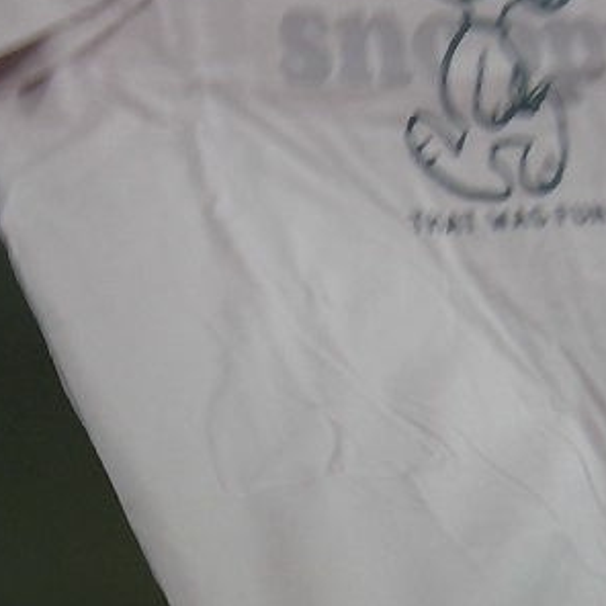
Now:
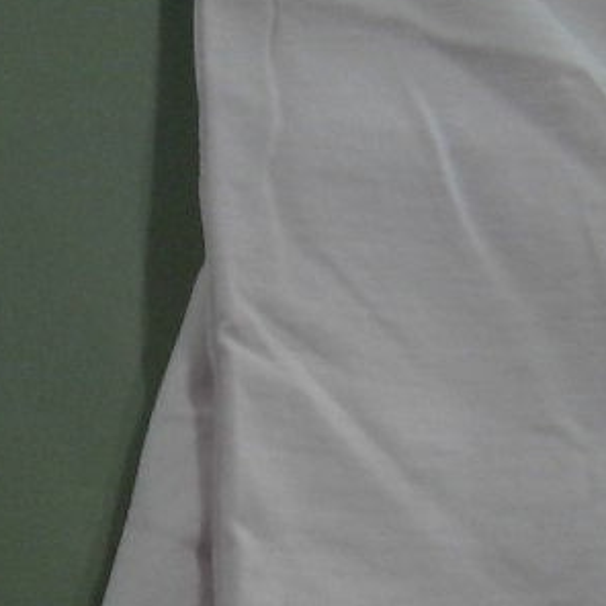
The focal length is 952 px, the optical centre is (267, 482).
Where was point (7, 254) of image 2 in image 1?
out of view
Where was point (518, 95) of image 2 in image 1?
out of view
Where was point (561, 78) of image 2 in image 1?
out of view
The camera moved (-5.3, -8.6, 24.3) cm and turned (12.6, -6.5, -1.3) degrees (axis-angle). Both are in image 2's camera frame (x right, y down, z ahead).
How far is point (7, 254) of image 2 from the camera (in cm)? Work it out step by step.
Match in image 1: out of view, so can't triangulate
Depth ≈ 18.7 cm
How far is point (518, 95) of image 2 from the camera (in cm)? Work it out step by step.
Match in image 1: out of view, so can't triangulate
Depth ≈ 20.9 cm
